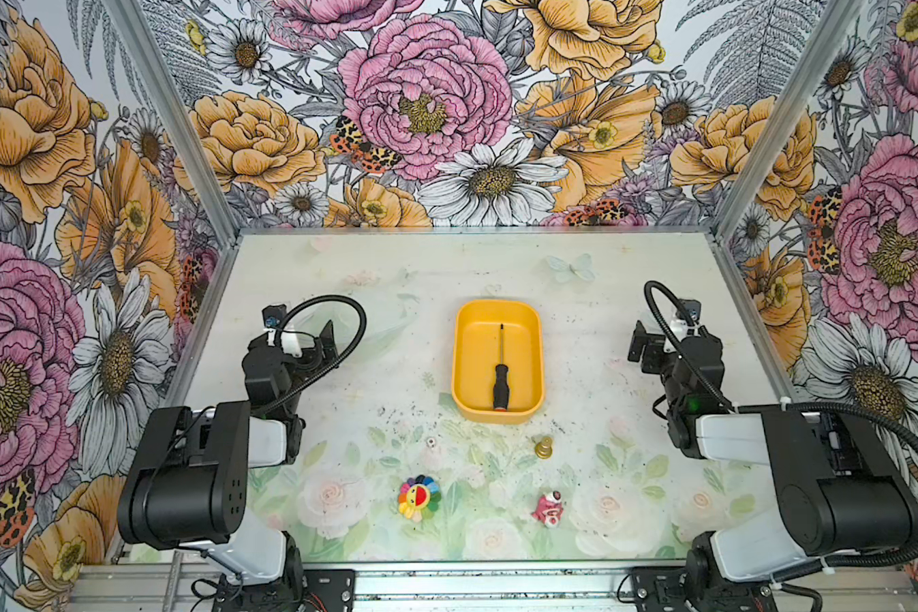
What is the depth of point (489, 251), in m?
1.227
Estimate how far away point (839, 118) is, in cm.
90.5
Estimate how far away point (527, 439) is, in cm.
91.1
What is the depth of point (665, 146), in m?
1.106
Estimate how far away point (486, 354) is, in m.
1.011
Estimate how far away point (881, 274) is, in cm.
81.8
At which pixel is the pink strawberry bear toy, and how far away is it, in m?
(549, 509), 0.794 m
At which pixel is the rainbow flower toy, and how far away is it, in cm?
(419, 497), 83.5 cm
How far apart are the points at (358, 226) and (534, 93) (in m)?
0.535
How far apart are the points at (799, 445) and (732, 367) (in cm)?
29.4
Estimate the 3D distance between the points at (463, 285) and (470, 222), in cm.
19.9
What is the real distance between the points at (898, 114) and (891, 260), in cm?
22.3
